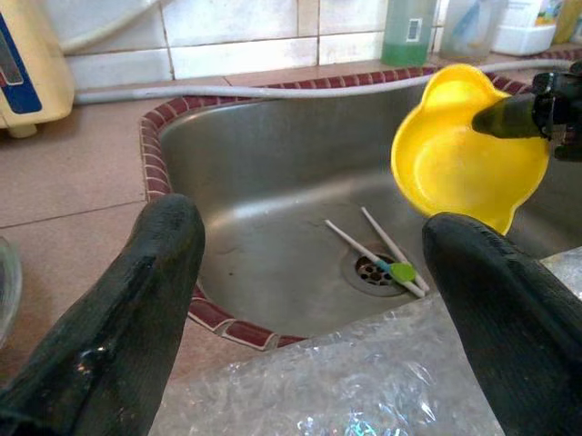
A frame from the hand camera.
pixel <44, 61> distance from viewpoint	264 millimetres.
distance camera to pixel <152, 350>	69 millimetres.
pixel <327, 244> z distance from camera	443 millimetres.
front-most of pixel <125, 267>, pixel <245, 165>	Pixel <125, 267>.
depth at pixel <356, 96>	440 millimetres.
